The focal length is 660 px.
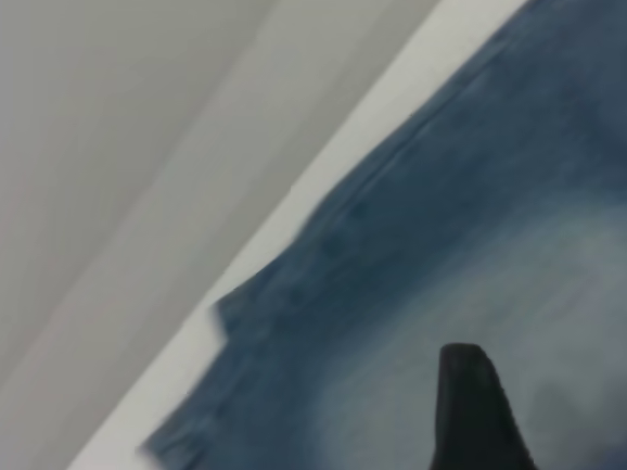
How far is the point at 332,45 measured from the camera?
381 millimetres

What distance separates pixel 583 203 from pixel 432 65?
107 millimetres

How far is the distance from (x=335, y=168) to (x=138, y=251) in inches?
5.36

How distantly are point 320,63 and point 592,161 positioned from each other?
16.5cm

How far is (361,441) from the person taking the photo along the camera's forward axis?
304 millimetres

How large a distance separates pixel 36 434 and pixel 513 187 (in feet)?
1.048

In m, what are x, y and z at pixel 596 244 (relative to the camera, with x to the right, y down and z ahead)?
(0.118, 0.004, 0.277)

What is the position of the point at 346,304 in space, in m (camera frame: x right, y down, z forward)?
(0.016, 0.034, 0.319)

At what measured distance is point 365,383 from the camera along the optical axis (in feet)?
1.013

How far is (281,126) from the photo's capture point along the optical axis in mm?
384

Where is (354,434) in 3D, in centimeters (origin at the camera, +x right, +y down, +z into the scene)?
(1.9, 9.2, 30.6)

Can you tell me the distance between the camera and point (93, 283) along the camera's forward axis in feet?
1.345

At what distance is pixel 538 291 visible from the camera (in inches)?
11.15

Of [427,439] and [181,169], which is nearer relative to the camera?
[427,439]

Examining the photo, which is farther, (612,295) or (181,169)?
(181,169)

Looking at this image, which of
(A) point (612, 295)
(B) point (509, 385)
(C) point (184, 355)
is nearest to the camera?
(B) point (509, 385)

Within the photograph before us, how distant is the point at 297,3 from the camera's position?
14.98 inches

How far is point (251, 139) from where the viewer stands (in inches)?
15.37

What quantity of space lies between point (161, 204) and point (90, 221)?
4.1 cm

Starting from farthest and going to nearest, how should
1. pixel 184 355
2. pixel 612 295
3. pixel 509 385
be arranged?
1. pixel 184 355
2. pixel 612 295
3. pixel 509 385

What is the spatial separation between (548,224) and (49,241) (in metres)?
0.270

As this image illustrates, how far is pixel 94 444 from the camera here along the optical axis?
380 mm
